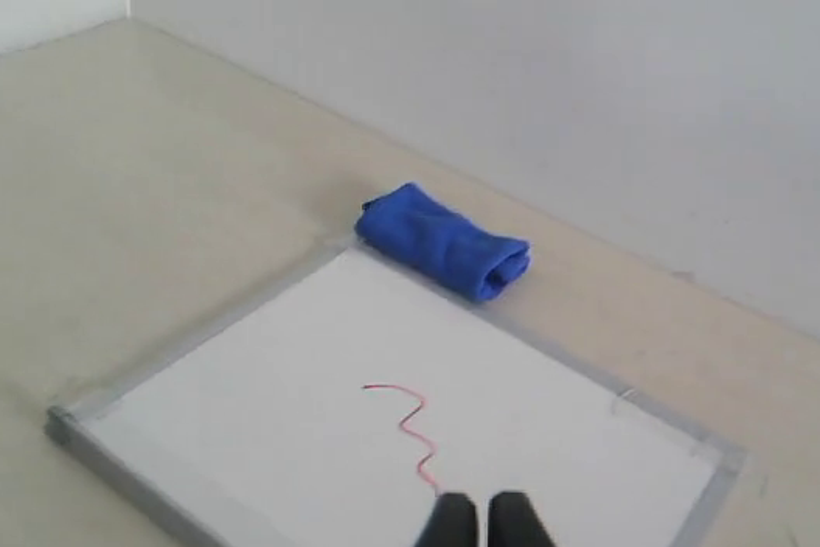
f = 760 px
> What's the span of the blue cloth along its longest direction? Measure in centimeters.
roughly 15.4 cm
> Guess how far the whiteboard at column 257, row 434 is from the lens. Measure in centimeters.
roughly 54.0 cm
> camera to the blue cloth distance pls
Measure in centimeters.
roughly 65.9 cm
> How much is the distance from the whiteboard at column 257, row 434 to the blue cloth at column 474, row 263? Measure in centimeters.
roughly 23.3 cm
